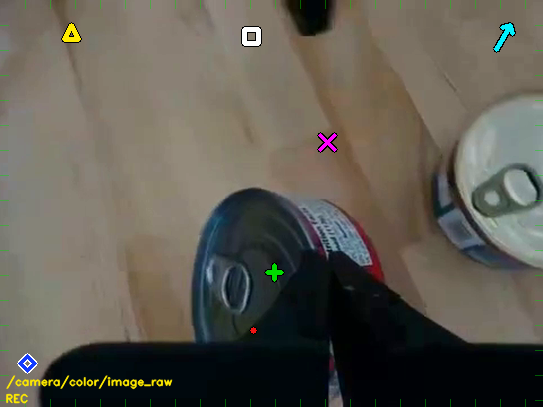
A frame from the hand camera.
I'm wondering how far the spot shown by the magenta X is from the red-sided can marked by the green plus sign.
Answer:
0.112 meters.
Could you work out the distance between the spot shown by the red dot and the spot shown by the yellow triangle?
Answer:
0.259 meters.
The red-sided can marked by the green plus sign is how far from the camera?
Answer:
0.118 meters.
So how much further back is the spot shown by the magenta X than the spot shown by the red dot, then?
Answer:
0.148 meters.
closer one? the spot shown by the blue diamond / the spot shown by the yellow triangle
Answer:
The spot shown by the blue diamond.
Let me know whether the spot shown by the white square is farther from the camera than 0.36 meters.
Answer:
No.
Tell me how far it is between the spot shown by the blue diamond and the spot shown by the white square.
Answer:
0.222 meters.
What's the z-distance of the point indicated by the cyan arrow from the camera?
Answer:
0.218 meters.
